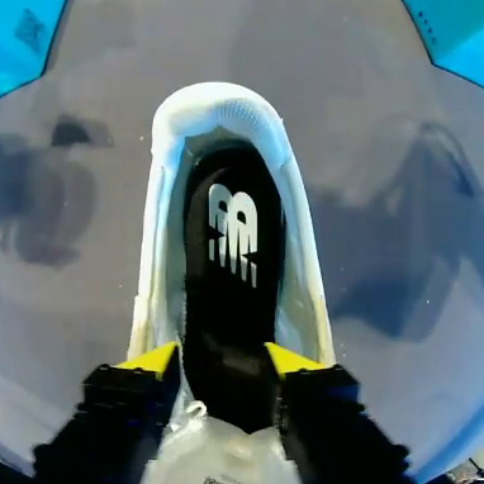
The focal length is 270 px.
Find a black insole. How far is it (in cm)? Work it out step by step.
Pixel: (233, 210)
Edges: (186, 287), (278, 288)
Span in pixels = √((278 − 186)² + (288 − 287)²) = 92 px
Real span ≈ 5.5 cm
Distance = focal length × real span / span in pixels = 270 × 5.5 / 92 = 16.1 cm
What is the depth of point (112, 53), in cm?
18.0
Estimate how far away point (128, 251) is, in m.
0.198
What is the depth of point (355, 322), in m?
0.197
